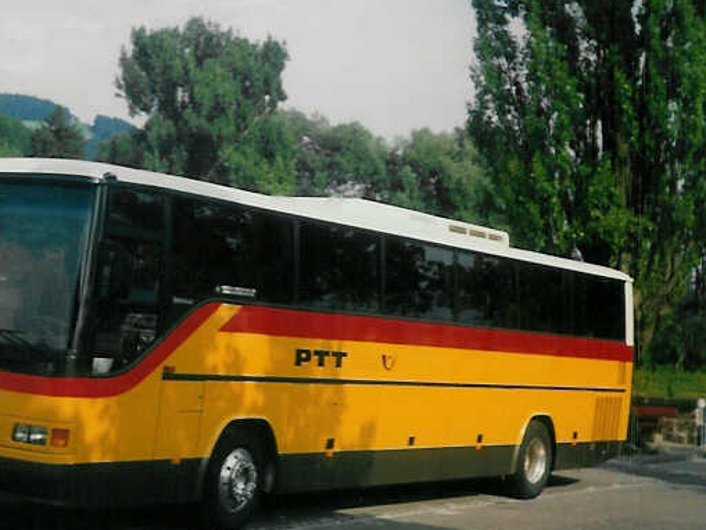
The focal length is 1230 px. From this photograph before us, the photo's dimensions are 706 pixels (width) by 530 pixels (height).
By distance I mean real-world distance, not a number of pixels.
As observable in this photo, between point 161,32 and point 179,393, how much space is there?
3494cm

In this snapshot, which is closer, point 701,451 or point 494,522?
point 494,522

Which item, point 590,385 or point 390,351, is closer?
point 390,351

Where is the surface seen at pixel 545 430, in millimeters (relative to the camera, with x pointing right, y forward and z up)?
(2638, 17083, -2277)

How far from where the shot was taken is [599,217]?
23736 mm

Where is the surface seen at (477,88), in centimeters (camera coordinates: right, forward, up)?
(246, 2454, 350)

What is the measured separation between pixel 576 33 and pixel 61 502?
663 inches

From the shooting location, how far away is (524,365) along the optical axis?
16.3m

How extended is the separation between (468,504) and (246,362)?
487cm

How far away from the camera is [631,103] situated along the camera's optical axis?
77.2 feet

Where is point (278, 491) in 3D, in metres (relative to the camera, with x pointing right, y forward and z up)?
(-0.73, 11.88, -2.20)

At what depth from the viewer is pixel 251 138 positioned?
43.3 meters

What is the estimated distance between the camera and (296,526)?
12.1 meters

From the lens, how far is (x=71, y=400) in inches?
375

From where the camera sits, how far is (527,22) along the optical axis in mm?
23758

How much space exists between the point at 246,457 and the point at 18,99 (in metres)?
25.9

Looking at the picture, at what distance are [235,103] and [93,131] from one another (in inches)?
213

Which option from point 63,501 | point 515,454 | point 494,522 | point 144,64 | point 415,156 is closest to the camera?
point 63,501

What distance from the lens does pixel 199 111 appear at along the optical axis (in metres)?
43.3

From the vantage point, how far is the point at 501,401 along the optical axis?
1579cm

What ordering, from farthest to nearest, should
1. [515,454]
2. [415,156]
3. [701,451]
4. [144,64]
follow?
[415,156]
[144,64]
[701,451]
[515,454]

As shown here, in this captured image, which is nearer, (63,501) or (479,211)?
(63,501)

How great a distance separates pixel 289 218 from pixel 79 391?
333 centimetres
